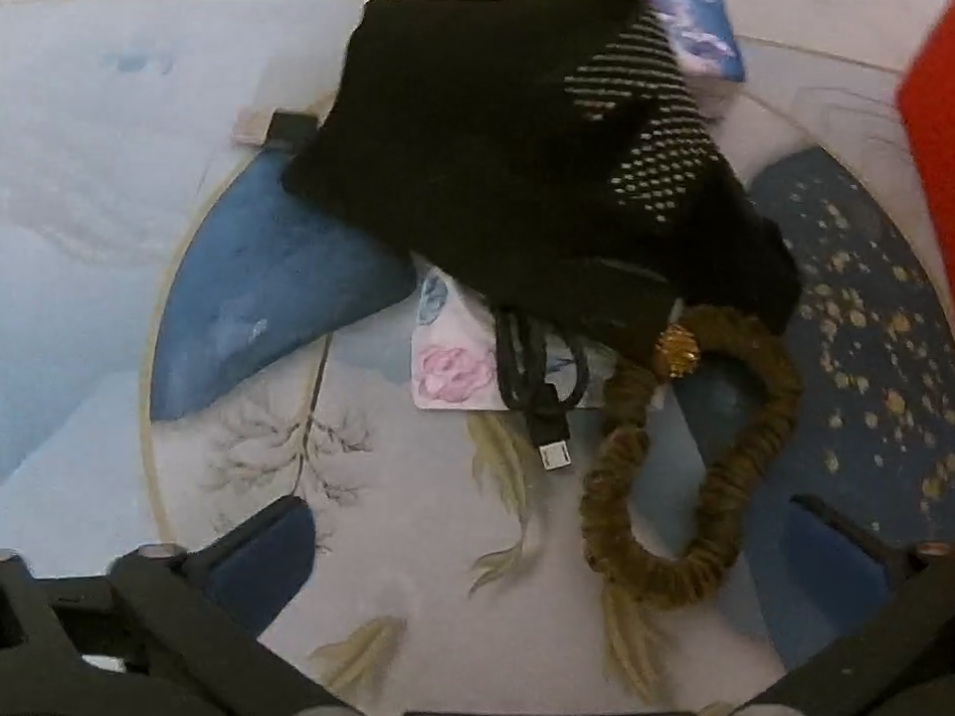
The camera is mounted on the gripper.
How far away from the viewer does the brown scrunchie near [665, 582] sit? It's 17 cm away.
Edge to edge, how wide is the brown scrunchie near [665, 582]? Maybe 4 cm.
